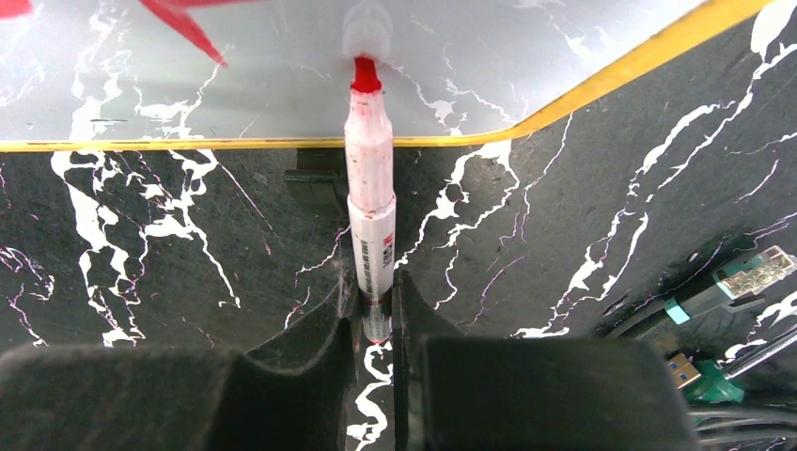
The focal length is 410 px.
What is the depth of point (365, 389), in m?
0.22
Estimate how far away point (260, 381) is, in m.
0.03
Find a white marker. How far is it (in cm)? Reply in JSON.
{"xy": [369, 129], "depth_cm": 7.5}
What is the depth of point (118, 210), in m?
0.16
